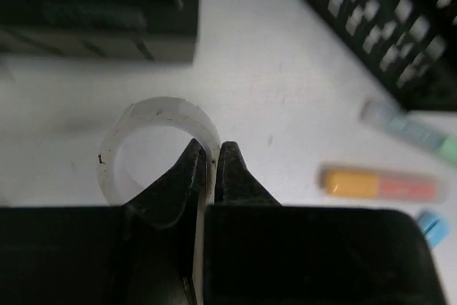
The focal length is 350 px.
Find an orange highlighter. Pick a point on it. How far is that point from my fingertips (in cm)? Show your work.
Where the fingertips would meet: at (216, 148), depth ≈ 14.9 cm
Orange highlighter: at (344, 182), depth ≈ 30.4 cm
Forward = object depth - fingertip depth = 30.4 - 14.9 = 15.5 cm
Right of the fingertips ≈ 10.6 cm
Down from the fingertips ≈ 4.7 cm
Total distance = √(forward² + right² + down²) = √(15.5² + 10.6² + 4.7²) = 19.4 cm
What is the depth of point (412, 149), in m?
0.330
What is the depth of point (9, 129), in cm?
28.6
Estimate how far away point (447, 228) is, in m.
0.329
